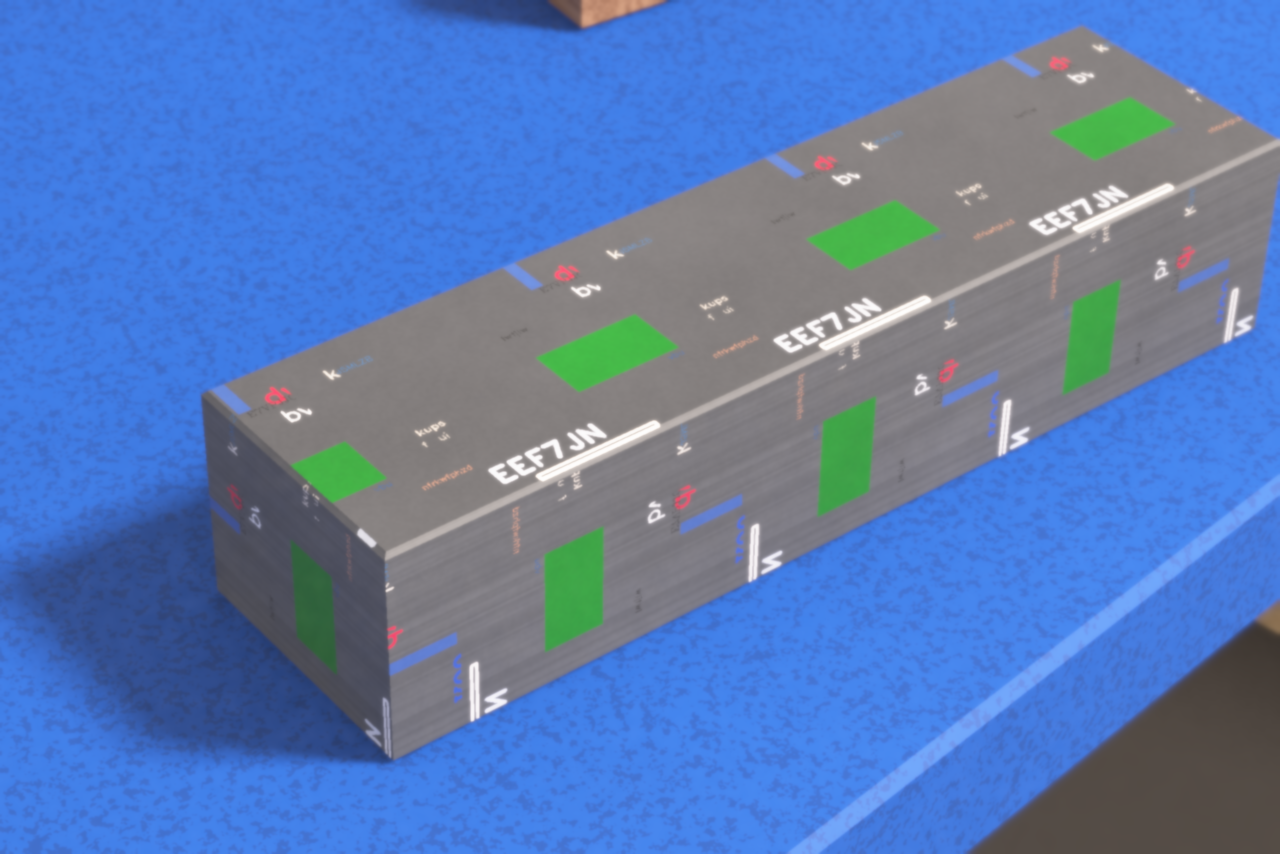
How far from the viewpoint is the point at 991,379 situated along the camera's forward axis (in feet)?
1.674

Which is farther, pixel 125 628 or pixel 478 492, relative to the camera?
pixel 125 628

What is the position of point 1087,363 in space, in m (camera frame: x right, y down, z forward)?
(0.074, -0.010, 0.525)

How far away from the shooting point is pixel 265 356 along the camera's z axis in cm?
54.3

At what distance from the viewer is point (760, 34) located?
2.073 feet

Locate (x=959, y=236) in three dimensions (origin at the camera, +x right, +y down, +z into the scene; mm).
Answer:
(51, -30, 505)

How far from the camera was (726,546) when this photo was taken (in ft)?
1.601

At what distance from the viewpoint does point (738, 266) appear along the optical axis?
0.497m

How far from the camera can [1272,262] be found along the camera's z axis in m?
0.570

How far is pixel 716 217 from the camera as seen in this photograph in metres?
0.508

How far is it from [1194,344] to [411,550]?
0.540 ft

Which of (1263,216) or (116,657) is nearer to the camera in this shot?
(116,657)

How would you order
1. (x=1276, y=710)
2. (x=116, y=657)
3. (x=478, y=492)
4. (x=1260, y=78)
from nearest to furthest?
(x=478, y=492) < (x=116, y=657) < (x=1260, y=78) < (x=1276, y=710)

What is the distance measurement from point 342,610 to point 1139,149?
160mm

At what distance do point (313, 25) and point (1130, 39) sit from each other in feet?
0.533

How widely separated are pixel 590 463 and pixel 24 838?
0.096 metres

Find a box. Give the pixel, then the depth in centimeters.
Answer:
(727,379), 47.4 centimeters

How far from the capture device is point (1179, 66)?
2.048ft
